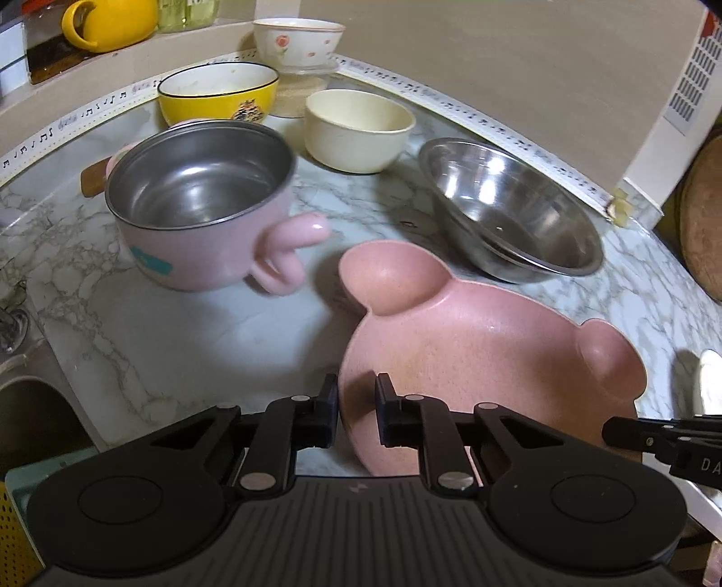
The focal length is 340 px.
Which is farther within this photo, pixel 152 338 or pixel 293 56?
pixel 293 56

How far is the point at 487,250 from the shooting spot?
223 millimetres

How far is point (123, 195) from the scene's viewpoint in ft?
0.561

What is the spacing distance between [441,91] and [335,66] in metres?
0.138

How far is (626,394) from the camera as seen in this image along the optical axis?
6.51 inches

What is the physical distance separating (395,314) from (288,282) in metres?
0.064

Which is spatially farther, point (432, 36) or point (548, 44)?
point (432, 36)

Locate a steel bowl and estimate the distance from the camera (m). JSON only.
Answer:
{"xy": [510, 208], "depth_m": 0.322}

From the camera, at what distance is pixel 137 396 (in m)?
0.164

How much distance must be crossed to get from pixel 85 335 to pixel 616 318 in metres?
0.474

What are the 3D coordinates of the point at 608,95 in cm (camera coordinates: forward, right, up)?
(22.5, 25.8, 21.0)

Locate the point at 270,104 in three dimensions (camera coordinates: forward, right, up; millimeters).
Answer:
(299, -90, 201)

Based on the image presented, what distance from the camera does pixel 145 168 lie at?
7.56 inches

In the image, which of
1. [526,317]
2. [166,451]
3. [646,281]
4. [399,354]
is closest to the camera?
[166,451]

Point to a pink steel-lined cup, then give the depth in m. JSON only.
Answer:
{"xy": [199, 212], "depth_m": 0.232}

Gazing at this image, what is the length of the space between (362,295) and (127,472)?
16.3 centimetres

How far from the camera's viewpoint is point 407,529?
4.7cm

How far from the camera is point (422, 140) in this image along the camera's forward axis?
1.267 ft

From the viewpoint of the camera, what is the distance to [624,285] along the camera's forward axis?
0.322 m
